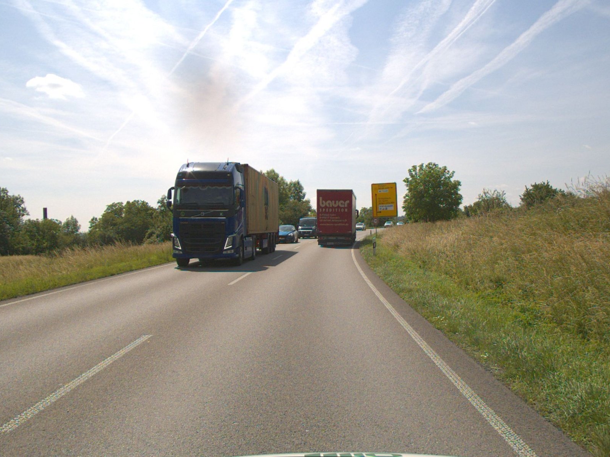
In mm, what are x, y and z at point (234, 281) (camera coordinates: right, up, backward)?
(-1942, -1395, -17077)

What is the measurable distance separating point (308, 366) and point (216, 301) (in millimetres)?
6014

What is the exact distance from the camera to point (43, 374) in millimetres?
6415

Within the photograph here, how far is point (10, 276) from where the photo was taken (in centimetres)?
1737

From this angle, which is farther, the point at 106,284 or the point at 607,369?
the point at 106,284

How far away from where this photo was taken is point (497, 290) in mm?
12834

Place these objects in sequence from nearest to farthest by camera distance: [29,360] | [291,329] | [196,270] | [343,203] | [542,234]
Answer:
[29,360], [291,329], [542,234], [196,270], [343,203]

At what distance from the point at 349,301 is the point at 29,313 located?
5.92m

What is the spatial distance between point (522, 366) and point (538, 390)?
37.4 inches

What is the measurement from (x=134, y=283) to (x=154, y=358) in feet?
32.7

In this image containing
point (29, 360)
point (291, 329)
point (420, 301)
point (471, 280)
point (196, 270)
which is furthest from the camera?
point (196, 270)

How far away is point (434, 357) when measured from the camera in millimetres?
7214

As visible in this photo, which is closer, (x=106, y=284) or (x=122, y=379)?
(x=122, y=379)

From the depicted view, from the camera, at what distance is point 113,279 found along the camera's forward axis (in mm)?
18232

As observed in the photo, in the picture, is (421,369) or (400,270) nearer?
(421,369)

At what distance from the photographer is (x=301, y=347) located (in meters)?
7.83

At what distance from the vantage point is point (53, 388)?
5858 millimetres

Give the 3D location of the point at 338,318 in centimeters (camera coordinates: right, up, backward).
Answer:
(56, -144, -1031)

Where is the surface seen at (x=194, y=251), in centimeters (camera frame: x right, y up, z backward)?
(-429, -85, -2394)

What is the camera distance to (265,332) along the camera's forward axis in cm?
885

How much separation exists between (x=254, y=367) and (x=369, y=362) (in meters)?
1.32

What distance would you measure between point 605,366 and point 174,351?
4.80m

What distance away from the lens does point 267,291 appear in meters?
14.4
